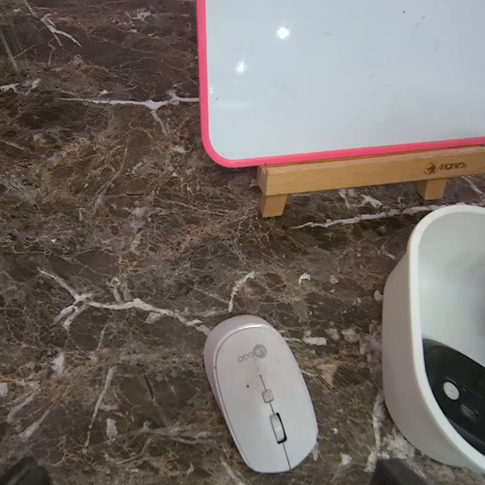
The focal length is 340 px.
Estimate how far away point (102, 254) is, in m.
0.288
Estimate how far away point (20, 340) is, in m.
0.255
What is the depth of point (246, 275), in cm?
28.5
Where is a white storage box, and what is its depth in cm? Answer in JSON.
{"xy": [482, 261], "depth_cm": 26.7}
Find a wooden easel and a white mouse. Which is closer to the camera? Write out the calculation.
Wooden easel: pixel (423, 167), depth ≈ 27.0 cm
White mouse: pixel (249, 361), depth ≈ 22.3 cm
Comparison: 22.3 < 27.0
Answer: white mouse
